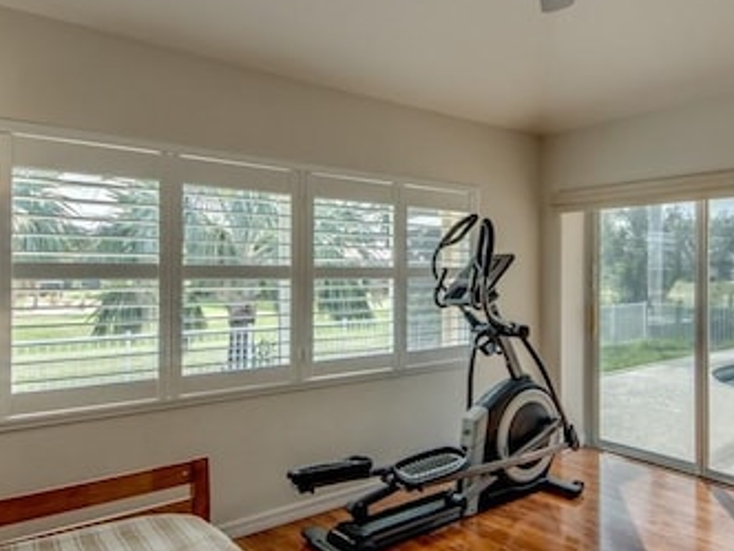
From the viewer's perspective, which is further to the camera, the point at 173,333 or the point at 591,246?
the point at 591,246

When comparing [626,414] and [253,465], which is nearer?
[253,465]

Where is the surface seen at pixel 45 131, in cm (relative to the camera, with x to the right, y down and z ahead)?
(-136, -63, 297)

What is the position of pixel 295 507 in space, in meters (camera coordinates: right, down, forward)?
(-0.37, 1.32, 3.60)

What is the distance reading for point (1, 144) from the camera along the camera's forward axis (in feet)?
9.51

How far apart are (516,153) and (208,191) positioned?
2.34m

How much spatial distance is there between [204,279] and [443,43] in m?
1.71

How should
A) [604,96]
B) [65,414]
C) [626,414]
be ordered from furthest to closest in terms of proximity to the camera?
[626,414], [604,96], [65,414]

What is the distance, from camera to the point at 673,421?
3.94m

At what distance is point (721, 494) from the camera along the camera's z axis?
11.2 feet

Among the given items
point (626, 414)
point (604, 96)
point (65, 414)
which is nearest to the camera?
point (65, 414)

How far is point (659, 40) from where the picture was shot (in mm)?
2674

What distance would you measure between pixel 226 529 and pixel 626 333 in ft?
9.77

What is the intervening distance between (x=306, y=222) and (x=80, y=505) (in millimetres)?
1858

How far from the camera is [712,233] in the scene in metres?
3.66

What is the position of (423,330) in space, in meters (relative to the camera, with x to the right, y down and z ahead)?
(0.41, 0.37, 4.09)

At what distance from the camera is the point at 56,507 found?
7.14 feet

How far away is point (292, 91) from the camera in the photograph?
3.58 metres

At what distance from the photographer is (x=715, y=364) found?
3657mm

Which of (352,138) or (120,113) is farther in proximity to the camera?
(352,138)

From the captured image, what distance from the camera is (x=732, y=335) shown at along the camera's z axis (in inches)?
140

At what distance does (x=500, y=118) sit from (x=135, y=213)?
244cm

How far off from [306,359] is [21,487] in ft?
4.48
